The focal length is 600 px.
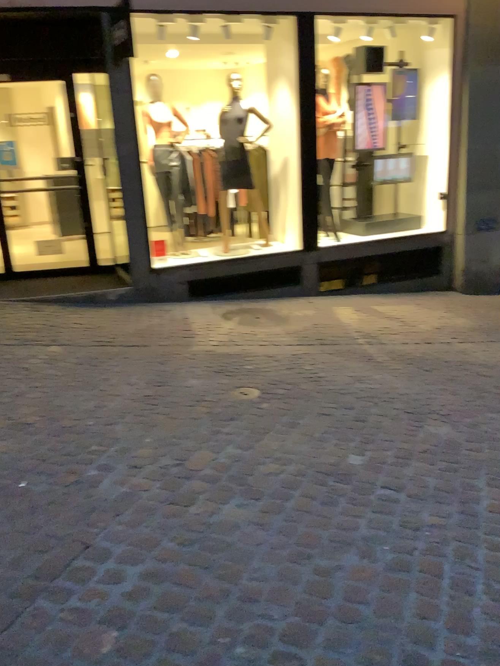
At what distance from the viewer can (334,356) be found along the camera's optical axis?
15.3ft

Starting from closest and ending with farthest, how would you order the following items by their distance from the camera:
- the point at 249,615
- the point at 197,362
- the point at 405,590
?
the point at 249,615
the point at 405,590
the point at 197,362

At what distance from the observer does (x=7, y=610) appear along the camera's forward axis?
1831 millimetres

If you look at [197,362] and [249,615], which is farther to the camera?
[197,362]

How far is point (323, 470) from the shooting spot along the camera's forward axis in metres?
2.74

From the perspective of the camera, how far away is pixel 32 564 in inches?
80.0

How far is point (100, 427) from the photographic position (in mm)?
3133

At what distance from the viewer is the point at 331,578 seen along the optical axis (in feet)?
6.53

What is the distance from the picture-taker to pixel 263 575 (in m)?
1.99

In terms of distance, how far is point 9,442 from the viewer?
116 inches

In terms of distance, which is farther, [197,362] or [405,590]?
[197,362]

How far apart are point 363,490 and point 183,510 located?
0.76 m

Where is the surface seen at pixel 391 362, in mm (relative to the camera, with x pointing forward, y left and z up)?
(4565, -1064, -222)

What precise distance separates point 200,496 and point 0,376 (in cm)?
207

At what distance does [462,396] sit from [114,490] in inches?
89.5

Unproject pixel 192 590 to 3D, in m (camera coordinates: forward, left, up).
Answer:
(1.92, 0.18, -0.81)

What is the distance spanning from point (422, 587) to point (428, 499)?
0.59 m

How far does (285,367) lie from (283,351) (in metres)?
0.46

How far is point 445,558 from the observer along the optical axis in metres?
2.11

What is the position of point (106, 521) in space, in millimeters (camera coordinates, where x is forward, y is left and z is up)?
(2278, 538, -710)

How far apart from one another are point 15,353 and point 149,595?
297 centimetres

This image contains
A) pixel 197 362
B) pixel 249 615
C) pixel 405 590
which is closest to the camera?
pixel 249 615
